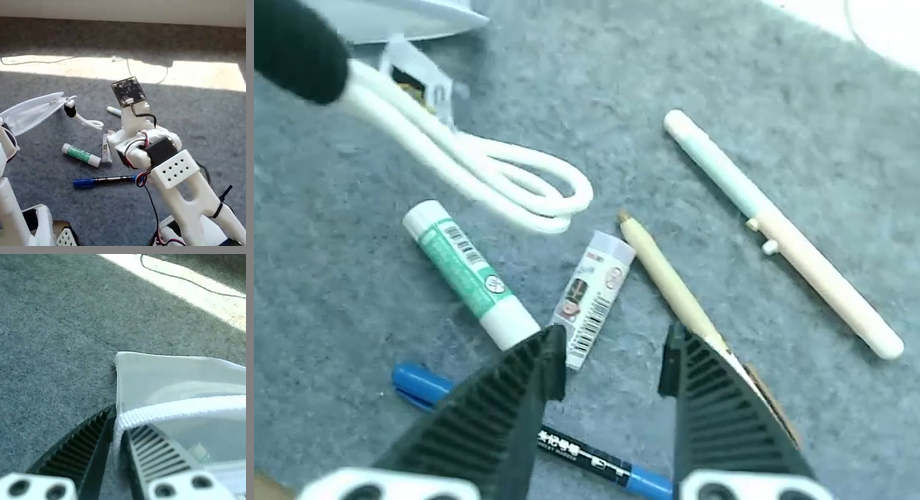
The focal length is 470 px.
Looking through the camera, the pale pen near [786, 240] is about 206 millimetres away.
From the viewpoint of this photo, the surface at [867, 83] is 223 millimetres away.
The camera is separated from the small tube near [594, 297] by 202 millimetres.
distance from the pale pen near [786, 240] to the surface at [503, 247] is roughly 131 millimetres
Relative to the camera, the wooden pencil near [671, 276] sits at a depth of 210 millimetres.
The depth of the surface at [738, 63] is 231 millimetres.
